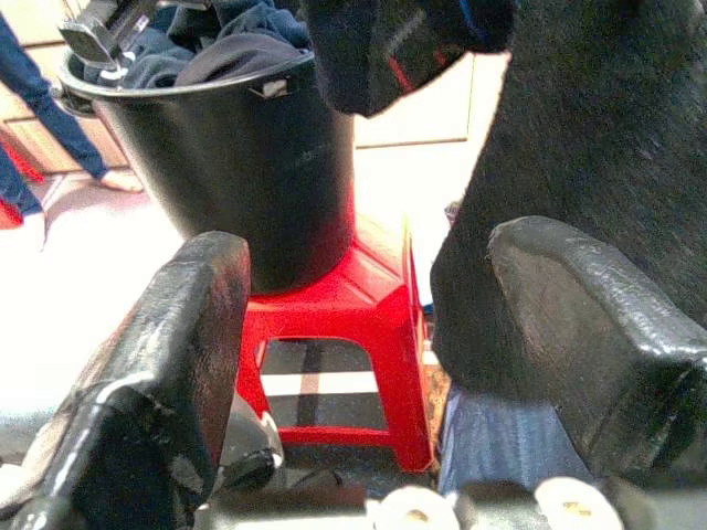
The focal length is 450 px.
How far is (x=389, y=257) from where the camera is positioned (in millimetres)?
556

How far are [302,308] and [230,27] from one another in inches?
12.12

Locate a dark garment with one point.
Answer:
[598, 134]

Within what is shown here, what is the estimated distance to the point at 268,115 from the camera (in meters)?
0.363

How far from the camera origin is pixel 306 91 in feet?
1.200

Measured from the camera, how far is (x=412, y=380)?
1.930 ft

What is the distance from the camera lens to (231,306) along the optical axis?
0.081 meters

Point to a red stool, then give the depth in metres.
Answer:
(341, 319), 0.527 metres

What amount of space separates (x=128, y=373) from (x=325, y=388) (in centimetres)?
87.2

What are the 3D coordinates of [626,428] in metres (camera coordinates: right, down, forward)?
(0.039, 0.025, 0.063)

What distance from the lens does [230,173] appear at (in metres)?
0.396

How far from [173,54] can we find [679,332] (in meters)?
0.472

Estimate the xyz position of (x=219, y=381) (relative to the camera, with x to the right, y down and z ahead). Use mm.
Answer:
(-22, 20, 71)

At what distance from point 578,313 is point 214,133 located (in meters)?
0.344

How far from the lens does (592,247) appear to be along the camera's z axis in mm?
73

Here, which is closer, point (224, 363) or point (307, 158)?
point (224, 363)

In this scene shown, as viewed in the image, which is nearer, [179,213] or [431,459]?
[179,213]

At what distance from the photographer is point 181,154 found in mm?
379
